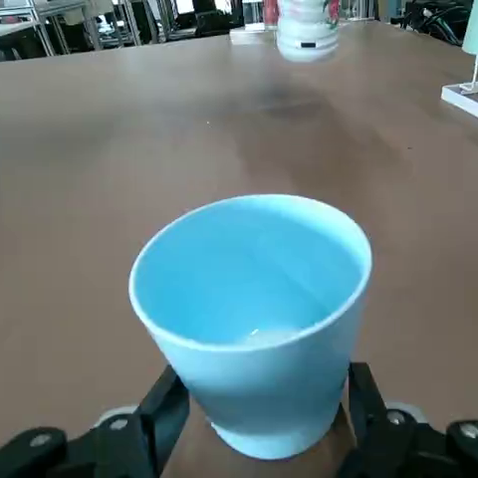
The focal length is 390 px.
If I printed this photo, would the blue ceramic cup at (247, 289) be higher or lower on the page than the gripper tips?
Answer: Higher
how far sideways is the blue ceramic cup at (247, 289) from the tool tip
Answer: Left 1.0 cm
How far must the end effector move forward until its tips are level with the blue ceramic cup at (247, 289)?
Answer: 1.0 cm
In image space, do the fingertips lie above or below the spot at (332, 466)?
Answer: Above
